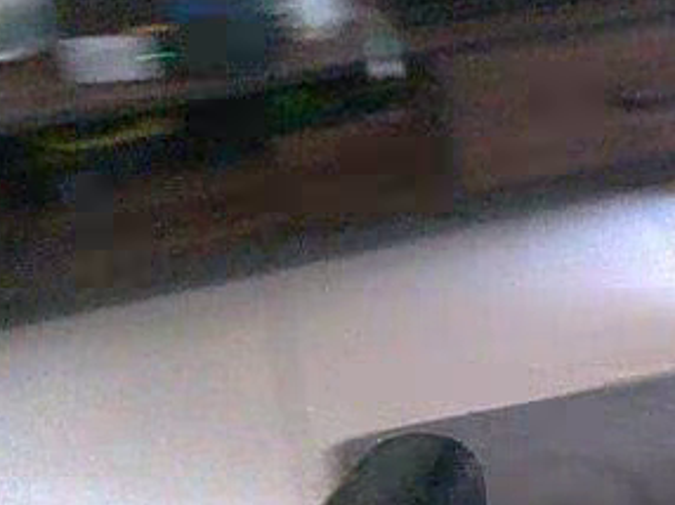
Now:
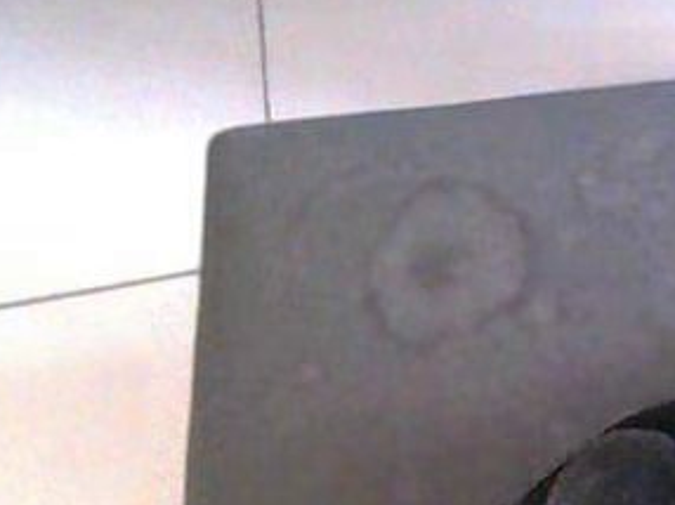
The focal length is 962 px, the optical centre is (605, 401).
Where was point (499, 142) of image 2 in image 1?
[588, 422]
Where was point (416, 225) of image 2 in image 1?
[536, 491]
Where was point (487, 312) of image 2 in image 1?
out of view
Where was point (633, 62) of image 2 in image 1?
[618, 380]
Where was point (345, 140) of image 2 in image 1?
[459, 435]
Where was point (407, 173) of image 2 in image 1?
[518, 453]
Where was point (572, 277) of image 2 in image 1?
out of view
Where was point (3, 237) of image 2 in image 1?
out of view
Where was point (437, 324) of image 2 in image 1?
out of view
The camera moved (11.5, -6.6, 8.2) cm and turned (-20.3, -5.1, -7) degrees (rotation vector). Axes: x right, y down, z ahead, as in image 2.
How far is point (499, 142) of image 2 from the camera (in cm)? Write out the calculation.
Match in image 1: (588, 422)
Lens distortion: small
With the camera's turn undone = (588, 422) rotated by (20.3, 5.1, 7) degrees = (695, 72)
Parallax in x = 695 - 499 = 196 px
Pixels from centre = 695 - 605 = 90 px
Depth = (focal length * move right - pixels from centre * move ahead) / parallax = (962 * 11.5 - 90 * 8.2) / 196 = (11063 - 738) / 196 = 10325 / 196 = 52.7 cm
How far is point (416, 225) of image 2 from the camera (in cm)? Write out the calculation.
Match in image 1: (536, 491)
Lens distortion: small
With the camera's turn undone = (536, 491) rotated by (20.3, 5.1, 7) degrees = (632, 141)
Parallax in x = 632 - 416 = 216 px
Pixels from centre = 632 - 605 = 27 px
Depth = (focal length * move right - pixels from centre * move ahead) / parallax = (962 * 11.5 - 27 * 8.2) / 216 = (11063 - 221.4) / 216 = 10841.6 / 216 = 50.2 cm
